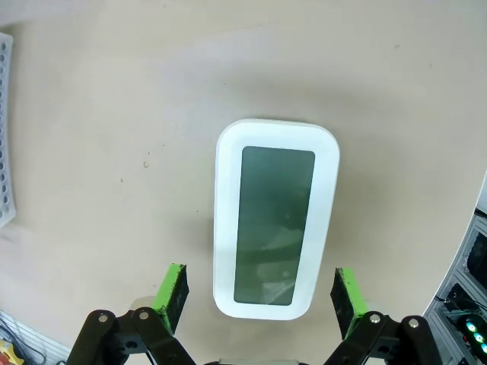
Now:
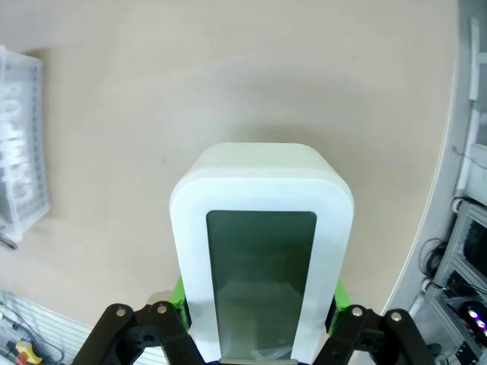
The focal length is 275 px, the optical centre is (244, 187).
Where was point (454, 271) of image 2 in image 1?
[457, 284]
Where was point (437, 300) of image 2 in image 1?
[437, 312]
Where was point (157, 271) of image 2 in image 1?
[138, 297]
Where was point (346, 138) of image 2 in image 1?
[386, 147]
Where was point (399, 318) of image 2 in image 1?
on the gripper
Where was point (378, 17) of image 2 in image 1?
[428, 0]
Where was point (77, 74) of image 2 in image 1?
[46, 52]
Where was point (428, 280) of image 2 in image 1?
hidden
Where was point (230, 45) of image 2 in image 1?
[241, 13]
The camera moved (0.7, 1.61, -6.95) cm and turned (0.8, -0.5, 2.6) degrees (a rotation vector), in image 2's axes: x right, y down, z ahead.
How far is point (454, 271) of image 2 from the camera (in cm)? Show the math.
Same point in image 1: (457, 284)
Lens distortion: too large to triangulate
Depth by eye ≈ 104.7 cm
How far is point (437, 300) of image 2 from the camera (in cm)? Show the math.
Same point in image 1: (437, 312)
Lens distortion: too large to triangulate
Depth by eye ≈ 111.0 cm
